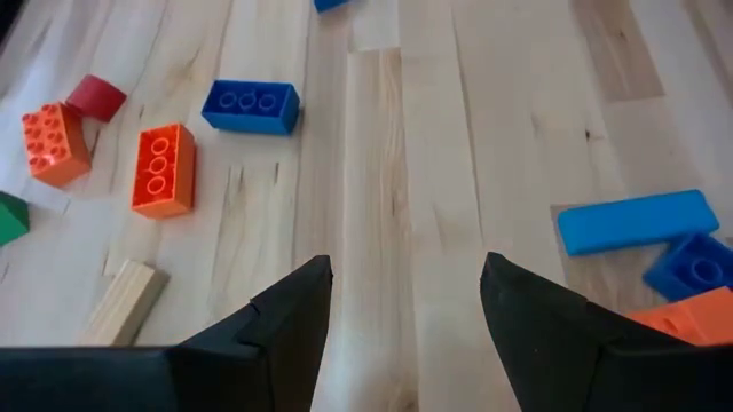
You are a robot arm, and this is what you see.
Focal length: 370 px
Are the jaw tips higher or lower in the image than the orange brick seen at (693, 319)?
higher
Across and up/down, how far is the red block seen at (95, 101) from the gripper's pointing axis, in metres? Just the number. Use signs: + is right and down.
(-0.236, -0.036)
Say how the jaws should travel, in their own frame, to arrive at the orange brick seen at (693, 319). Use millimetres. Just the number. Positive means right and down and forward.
(113, 32, 21)
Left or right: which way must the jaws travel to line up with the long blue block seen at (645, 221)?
right
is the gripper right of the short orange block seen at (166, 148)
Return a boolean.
true
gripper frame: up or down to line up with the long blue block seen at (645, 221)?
down
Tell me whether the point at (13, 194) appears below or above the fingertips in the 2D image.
above
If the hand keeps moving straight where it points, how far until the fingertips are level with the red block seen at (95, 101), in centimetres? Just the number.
21.6
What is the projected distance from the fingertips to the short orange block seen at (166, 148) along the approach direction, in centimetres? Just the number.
16.5
